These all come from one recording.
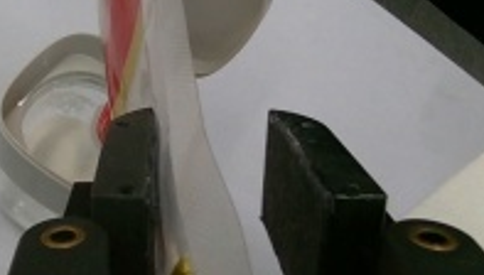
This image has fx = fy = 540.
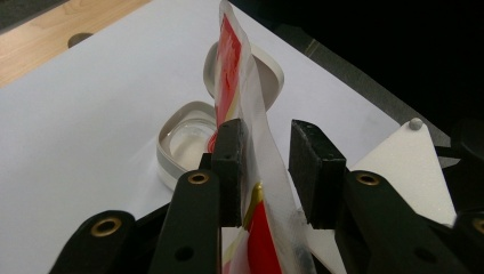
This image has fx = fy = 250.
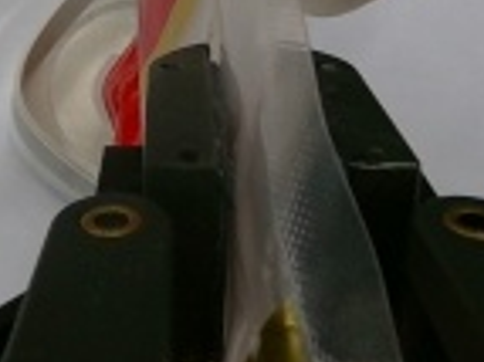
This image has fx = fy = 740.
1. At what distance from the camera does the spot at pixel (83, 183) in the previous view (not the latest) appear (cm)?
It's roughly 28.7 centimetres from the lens.
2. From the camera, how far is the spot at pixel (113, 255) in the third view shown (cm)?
I'd estimate 7.2 centimetres.
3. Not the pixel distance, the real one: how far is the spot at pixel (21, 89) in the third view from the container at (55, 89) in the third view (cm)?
Best guess: 2.2 centimetres.
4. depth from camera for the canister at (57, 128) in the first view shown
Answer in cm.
Looks like 28.2 centimetres.
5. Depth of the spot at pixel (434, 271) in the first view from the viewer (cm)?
Roughly 7.2 centimetres from the viewpoint.
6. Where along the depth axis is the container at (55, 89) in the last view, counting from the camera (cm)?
Roughly 23.4 centimetres from the viewpoint.
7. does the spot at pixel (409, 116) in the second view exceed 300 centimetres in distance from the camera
Nope.
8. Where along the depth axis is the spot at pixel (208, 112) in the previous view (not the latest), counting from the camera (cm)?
Approximately 26.4 centimetres.
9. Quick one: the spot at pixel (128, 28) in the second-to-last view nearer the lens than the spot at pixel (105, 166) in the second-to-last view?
Nope.
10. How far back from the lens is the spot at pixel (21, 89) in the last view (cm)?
21.2 centimetres, roughly.
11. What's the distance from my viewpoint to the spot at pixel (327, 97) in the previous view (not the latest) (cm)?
It's roughly 44.7 centimetres from the lens.
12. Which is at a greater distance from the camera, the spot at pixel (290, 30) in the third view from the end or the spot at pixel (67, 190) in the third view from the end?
That would be the spot at pixel (290, 30) in the third view from the end.
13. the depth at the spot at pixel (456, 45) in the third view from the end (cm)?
It's roughly 138.0 centimetres from the lens.
